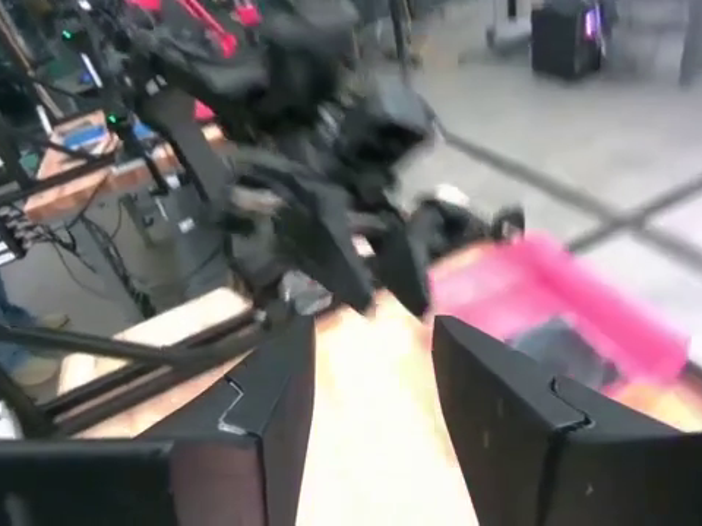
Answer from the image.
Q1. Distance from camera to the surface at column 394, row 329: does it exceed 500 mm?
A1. yes

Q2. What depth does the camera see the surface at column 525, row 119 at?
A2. around 3018 mm

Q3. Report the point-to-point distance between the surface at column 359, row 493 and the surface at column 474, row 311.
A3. around 291 mm

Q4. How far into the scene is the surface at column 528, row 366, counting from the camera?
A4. around 80 mm

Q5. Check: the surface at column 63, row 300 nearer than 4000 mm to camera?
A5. yes

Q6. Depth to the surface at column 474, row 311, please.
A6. around 668 mm

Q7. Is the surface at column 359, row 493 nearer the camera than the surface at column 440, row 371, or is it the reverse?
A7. the surface at column 440, row 371

